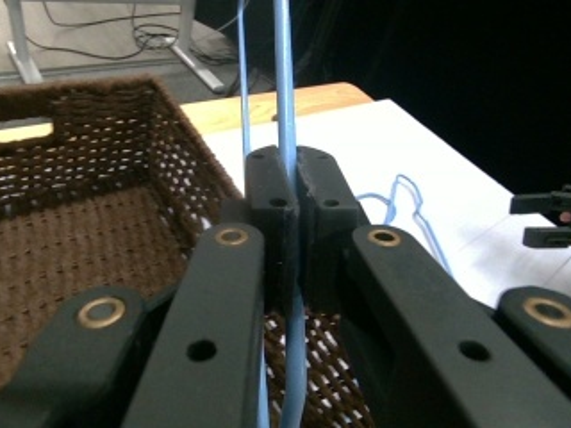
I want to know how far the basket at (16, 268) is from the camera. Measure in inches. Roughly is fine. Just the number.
12
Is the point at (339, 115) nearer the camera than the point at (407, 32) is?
yes
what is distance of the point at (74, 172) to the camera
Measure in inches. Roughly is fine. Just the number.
14
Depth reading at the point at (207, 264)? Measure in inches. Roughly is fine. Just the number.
3
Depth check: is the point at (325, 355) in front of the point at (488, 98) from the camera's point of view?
yes
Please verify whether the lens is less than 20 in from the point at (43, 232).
yes
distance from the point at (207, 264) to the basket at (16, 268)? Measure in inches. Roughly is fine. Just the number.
12
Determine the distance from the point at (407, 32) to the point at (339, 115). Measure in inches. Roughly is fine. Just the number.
34
